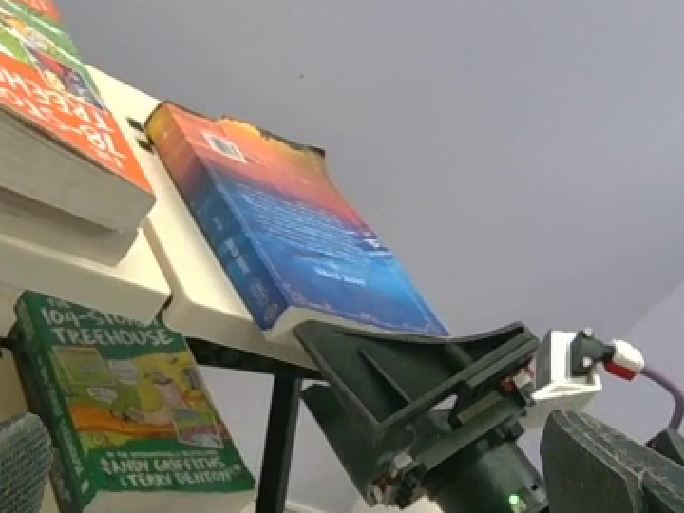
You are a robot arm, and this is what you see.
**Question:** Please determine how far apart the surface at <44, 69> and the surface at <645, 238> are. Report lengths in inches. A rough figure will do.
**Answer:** Approx. 33 inches

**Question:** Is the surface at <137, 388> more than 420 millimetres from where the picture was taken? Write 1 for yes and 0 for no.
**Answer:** 1

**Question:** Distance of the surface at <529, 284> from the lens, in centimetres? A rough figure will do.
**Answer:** Approx. 102 centimetres

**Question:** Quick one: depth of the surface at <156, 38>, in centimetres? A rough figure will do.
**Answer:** Approx. 71 centimetres

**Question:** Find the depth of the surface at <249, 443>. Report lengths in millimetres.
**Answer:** Approx. 1049 millimetres

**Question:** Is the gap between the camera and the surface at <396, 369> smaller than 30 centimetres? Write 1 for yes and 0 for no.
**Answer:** 0

